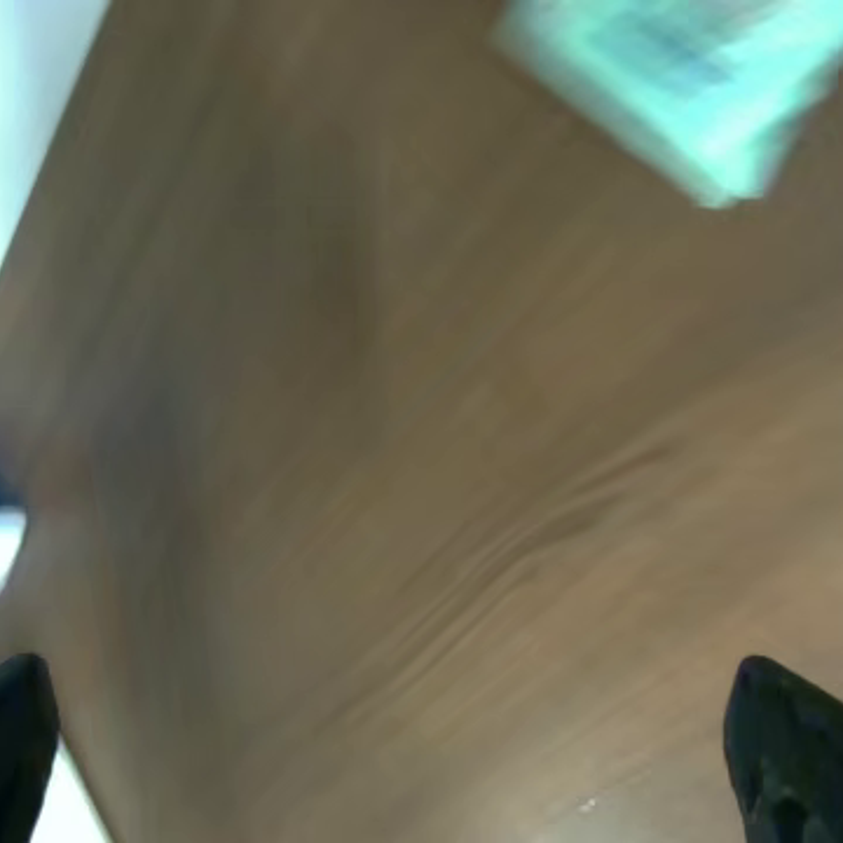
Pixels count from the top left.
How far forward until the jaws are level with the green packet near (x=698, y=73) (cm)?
25.4 centimeters.
